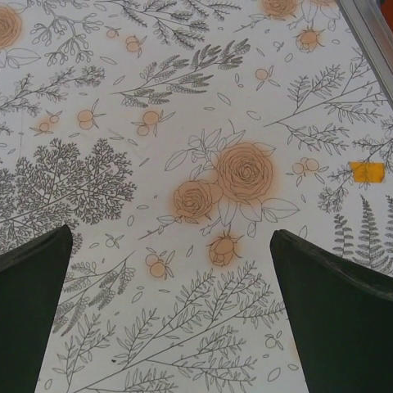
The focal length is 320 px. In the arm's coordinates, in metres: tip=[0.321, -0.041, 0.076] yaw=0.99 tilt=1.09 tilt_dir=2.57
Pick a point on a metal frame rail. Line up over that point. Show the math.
Metal frame rail: pixel (392, 62)
Where the gripper would land: (173, 246)
Error right in the image ≈ 0.167 m
Error up in the image ≈ 0.139 m
Image right, in the arm's axes = (cos(yaw), sin(yaw)) = (cos(0.99), sin(0.99)) = (0.549, 0.836)
Image up, in the arm's axes = (-sin(yaw), cos(yaw)) = (-0.836, 0.549)
Move = error right × image right + error up × image up = 0.167 × (0.549, 0.836) + 0.139 × (-0.836, 0.549) = (-0.025, 0.216) m
Target = tip + move = (0.321, -0.041) + (-0.025, 0.216) = (0.296, 0.175) m
Length of the move = √((-0.025)² + 0.216²) = 0.217 m
Lined up before moving (within 0.02 m)? 0.217 ≥ 0.02, so no
